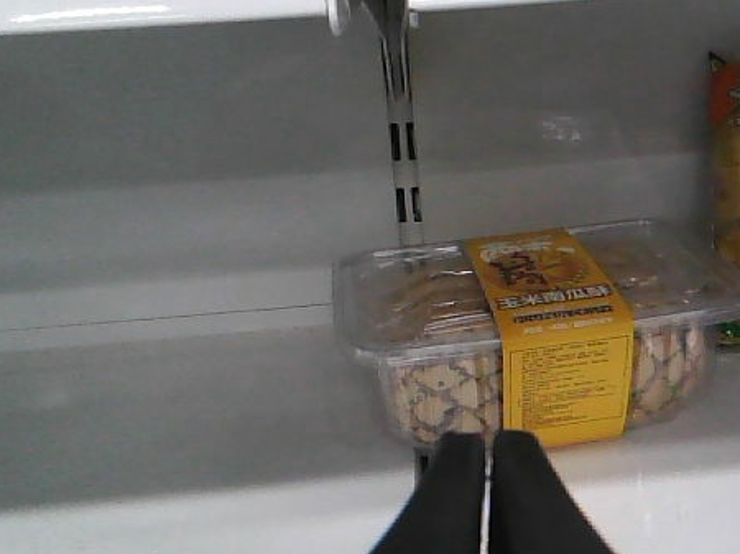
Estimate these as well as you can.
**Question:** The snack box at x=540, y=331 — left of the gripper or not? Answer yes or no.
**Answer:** no

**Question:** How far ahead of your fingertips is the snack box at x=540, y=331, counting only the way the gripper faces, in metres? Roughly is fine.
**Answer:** 0.29 m

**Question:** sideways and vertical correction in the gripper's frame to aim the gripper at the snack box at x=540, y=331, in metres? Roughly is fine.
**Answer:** 0.03 m to the right, 0.11 m down

